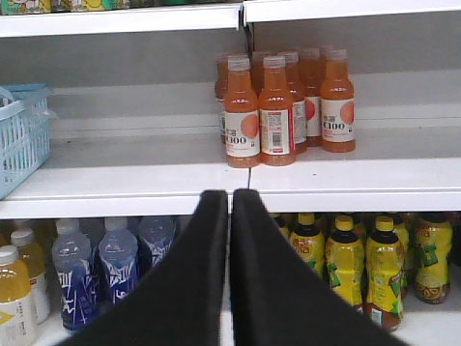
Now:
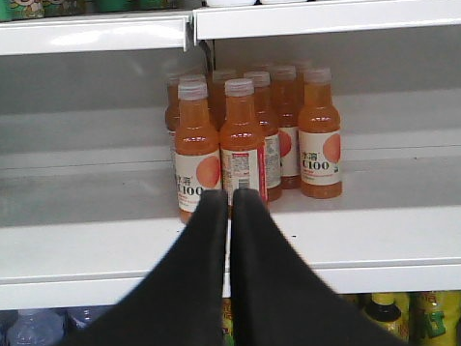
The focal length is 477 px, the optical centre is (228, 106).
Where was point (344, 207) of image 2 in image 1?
[356, 158]
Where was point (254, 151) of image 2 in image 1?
[285, 111]
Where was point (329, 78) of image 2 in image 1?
[345, 57]
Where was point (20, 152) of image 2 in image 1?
[98, 116]
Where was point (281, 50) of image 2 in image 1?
[308, 37]
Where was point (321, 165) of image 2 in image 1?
[338, 126]
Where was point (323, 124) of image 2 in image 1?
[340, 93]
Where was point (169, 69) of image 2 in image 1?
[217, 51]
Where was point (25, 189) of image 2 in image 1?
[104, 145]
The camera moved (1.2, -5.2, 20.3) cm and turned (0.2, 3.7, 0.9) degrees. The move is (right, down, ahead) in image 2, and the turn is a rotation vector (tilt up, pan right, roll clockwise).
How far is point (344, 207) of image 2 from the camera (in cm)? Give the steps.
Same point in image 1: (356, 158)
Lens distortion: small
Corrected for the turn = (356, 158) rotated by (-0.2, -3.7, -0.9) degrees = (324, 157)
Shift in y = 157 − 207 = -50 px
Pixels from centre = 157 − 106 = 51 px
Depth = (focal length × move down − pixels from centre × move ahead) ÷ shift = (477 × (-5.2) − 51 × 20.3) ÷ (-50) = (-2480.4 − 1035.3) ÷ (-50) = -3515.7 ÷ (-50) = 70.3 cm
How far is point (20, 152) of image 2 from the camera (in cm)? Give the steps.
Same point in image 1: (98, 116)
Lens distortion: small
Corrected for the turn = (98, 116) rotated by (-0.2, -3.7, -0.9) degrees = (64, 120)
Shift in x = 64 − 20 = 44 px
Pixels from centre = 64 − 228 = -164 px
Depth = (focal length × move right − pixels from centre × move ahead) ÷ shift = (477 × 1.2 − (-164) × 20.3) ÷ 44 = (572.4 − (-3329.2)) ÷ 44 = 3901.6 ÷ 44 = 88.7 cm
